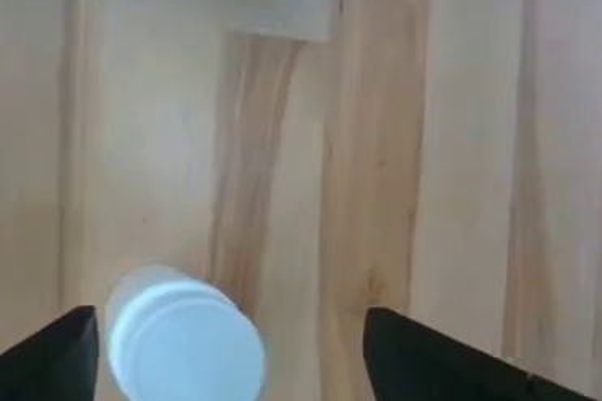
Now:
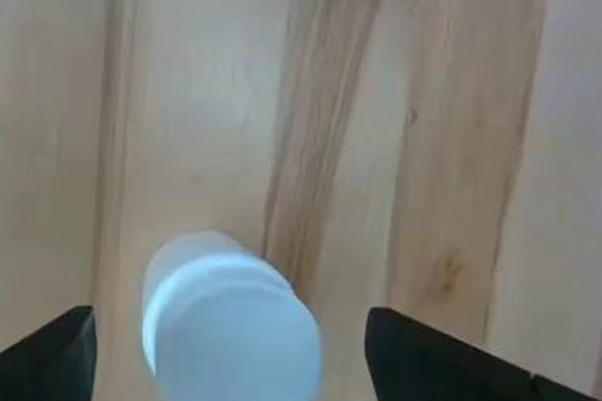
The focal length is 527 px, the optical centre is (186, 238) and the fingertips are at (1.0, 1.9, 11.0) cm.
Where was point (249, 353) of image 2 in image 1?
[203, 358]
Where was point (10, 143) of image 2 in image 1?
out of view
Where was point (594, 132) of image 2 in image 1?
[476, 165]
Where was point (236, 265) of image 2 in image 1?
[189, 288]
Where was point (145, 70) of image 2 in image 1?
[97, 126]
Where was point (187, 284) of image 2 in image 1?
[149, 304]
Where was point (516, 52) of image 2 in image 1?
[407, 103]
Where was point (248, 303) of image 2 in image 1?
[202, 318]
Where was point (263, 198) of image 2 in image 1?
[207, 234]
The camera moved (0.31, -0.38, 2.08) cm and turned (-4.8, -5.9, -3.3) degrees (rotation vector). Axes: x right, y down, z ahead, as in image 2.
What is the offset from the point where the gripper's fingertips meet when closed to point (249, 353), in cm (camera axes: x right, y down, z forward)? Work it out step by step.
Same point in image 1: (203, 358)
Lens distortion: small
Without the rotation = (203, 358) rotated by (4.8, 5.9, 3.3) degrees = (251, 315)
Disparity in y = 315 - 353 = -38 px
Pixels from centre = 315 - 238 = 77 px
Depth = (focal length * move down - pixels from centre * move ahead) / disparity = (527 * (-0.38) - 77 * 2.08) / (-38) = (-200.26 - 160.16) / (-38) = -360.42 / (-38) = 9.5 cm
Right of the camera = (x - centre x) * depth / focal length = (249 - 186) * 9.5 / 527 = 1.1 cm
Down from the camera = (y - centre y) * depth / focal length = (353 - 238) * 9.5 / 527 = 2.1 cm
Offset = (right, down, depth) - fingertips = (1.1, 2.1, 9.5) - (1.0, 1.9, 11.0) = (0.1, 0.2, -1.5) cm
Would closing now pinch that exact spot? yes
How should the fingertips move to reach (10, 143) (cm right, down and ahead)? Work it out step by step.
Same point in image 1: out of view, so can't triangulate
Depth by eye ≈ 16.2 cm
Right of the camera = (x - centre x) * depth / focal length = (10 - 186) * 16.2 / 527 = -5.4 cm
Down from the camera = (y - centre y) * depth / focal length = (143 - 238) * 16.2 / 527 = -2.9 cm
Offset = (right, down, depth) - fingertips = (-5.4, -2.9, 16.2) - (1.0, 1.9, 11.0) = (-6.4, -4.8, 5.2) cm
Would closing now pinch that exact spot? no
